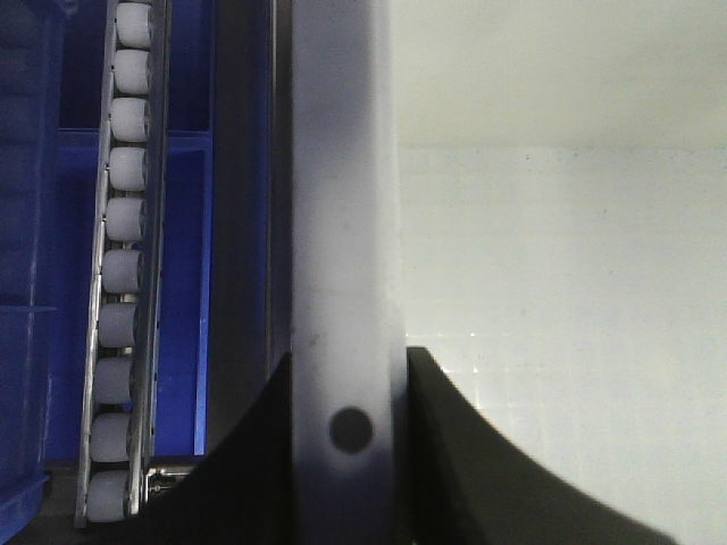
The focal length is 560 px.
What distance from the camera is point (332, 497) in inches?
2.84

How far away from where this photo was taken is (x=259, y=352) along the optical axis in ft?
1.104

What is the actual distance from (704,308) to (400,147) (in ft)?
0.637

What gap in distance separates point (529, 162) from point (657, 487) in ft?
0.589

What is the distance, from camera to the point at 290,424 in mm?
86

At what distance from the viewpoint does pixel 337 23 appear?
9.8 centimetres

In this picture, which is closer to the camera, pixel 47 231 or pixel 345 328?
pixel 345 328

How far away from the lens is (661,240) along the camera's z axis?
31.8 centimetres

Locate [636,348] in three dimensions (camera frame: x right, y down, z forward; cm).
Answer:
(15.3, 5.4, 30.3)

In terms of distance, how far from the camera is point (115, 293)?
38.3 centimetres

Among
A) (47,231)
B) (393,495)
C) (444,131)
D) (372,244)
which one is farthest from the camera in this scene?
(47,231)

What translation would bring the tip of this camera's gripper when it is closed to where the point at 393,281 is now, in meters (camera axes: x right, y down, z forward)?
(0.007, -0.024, -0.026)

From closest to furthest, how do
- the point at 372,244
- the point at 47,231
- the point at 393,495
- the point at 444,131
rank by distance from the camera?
the point at 393,495 < the point at 372,244 < the point at 444,131 < the point at 47,231

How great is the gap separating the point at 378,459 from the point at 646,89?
0.783 ft

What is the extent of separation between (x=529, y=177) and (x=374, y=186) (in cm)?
23.7

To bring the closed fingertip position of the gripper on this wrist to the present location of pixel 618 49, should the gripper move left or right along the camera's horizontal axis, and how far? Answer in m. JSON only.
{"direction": "right", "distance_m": 0.109}

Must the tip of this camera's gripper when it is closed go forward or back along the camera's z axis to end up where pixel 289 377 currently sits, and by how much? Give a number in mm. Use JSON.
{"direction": "back", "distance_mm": 22}

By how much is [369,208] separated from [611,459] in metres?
0.250

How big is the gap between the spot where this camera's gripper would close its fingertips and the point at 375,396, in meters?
0.040

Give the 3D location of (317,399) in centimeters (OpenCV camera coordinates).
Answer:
(-0.4, 2.2, 8.1)

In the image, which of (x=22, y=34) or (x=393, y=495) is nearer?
(x=393, y=495)

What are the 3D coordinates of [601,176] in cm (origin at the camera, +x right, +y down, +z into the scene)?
(13.9, -3.9, 31.3)

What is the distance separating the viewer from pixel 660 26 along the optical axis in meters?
0.223

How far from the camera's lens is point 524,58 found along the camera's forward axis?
0.762ft

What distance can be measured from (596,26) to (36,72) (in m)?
0.326

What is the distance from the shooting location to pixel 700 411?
313 millimetres

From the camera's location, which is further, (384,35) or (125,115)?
(125,115)
